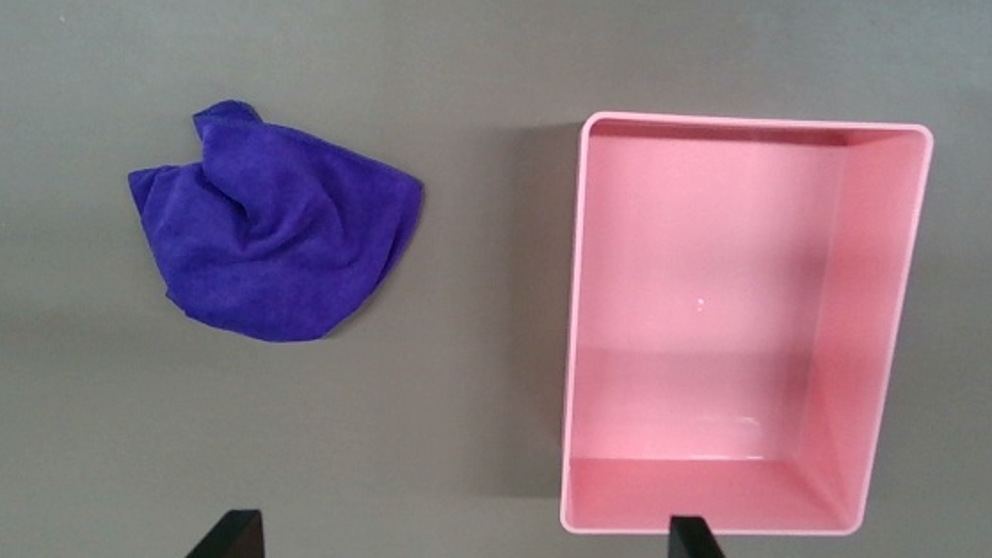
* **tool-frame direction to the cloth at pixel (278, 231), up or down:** up
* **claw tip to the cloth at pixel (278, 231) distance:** 42.0cm
